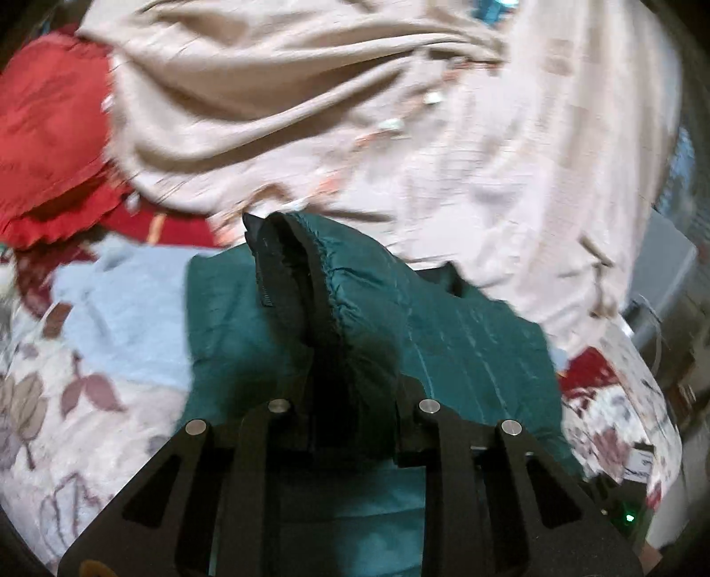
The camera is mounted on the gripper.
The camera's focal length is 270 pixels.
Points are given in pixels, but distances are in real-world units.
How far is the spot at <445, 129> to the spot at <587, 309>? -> Best guess: 51.7 cm.
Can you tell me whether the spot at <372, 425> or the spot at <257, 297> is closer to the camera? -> Pretty sure it's the spot at <372, 425>.
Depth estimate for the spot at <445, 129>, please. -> I'd say 36.1 cm.
